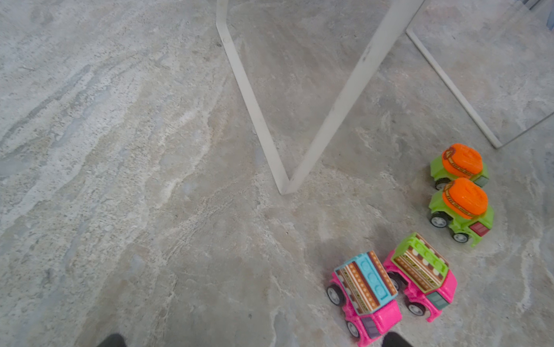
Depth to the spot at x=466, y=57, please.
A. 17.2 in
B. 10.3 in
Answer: A. 17.2 in
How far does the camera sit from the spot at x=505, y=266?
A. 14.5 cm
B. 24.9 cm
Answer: B. 24.9 cm
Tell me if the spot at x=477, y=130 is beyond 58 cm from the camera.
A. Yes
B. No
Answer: B. No
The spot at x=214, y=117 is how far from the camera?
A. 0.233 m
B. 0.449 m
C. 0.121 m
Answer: A. 0.233 m
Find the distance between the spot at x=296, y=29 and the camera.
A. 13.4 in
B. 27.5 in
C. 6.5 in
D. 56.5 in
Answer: A. 13.4 in
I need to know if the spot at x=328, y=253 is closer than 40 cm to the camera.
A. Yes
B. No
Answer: A. Yes
